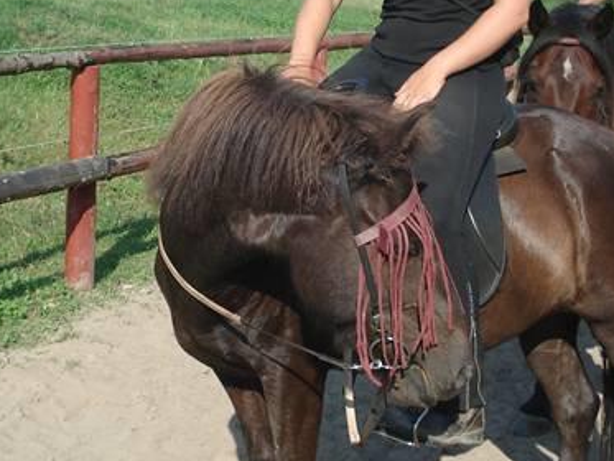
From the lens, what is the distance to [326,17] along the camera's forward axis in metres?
3.30

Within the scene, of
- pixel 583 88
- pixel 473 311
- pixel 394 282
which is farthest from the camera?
pixel 583 88

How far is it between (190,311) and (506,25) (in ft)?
3.94

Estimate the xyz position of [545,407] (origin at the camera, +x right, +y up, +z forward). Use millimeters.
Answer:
(1124, -831, 5138)

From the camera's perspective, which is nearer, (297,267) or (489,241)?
(297,267)

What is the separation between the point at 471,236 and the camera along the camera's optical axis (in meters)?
3.16

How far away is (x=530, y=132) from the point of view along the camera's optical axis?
12.1 feet

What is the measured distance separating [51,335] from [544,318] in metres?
2.86

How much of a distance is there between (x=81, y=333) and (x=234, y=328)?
293cm

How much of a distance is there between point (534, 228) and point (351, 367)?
1.11 meters

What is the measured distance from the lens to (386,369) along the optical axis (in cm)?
258

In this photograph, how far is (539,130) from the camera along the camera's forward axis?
3697mm

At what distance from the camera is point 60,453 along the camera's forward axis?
173 inches

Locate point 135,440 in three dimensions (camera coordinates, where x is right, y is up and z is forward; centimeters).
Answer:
(-73, -90, 458)

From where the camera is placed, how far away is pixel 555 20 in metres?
4.76

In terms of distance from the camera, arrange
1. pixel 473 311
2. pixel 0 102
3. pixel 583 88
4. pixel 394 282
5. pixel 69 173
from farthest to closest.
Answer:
pixel 0 102 > pixel 69 173 > pixel 583 88 > pixel 473 311 > pixel 394 282

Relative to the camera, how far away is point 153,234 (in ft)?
25.2

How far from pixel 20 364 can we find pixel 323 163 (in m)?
3.14

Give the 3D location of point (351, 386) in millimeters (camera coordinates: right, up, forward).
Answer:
(116, -408, 2837)

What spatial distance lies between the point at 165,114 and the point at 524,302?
7.75 metres

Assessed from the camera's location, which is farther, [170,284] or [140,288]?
[140,288]

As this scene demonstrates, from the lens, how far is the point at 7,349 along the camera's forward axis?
536 cm

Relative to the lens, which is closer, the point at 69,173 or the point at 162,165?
the point at 162,165
